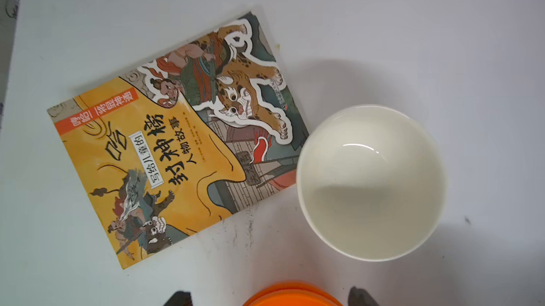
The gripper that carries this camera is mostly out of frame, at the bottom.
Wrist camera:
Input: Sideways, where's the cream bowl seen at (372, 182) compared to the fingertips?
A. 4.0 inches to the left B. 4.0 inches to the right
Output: B
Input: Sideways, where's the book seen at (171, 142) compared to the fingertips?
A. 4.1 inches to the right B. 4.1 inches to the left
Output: B
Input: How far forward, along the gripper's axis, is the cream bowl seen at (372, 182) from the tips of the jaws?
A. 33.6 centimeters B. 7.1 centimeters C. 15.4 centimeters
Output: C
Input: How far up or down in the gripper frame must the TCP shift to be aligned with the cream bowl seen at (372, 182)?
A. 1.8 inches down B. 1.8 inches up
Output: A
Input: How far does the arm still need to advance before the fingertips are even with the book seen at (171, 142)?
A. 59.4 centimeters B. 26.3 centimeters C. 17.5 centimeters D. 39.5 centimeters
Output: C
